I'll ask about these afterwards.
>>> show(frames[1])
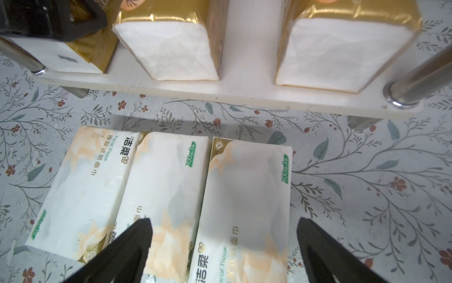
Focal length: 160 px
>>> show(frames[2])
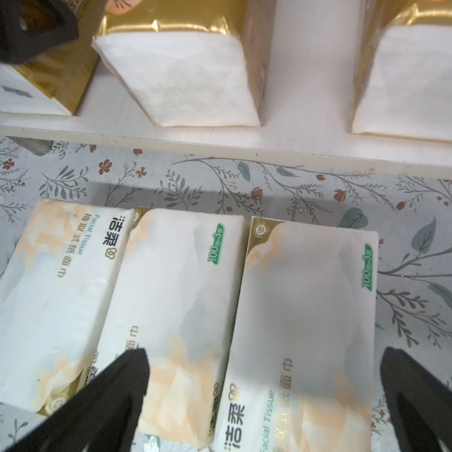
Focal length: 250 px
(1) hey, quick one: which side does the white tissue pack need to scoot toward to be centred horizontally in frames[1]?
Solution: right
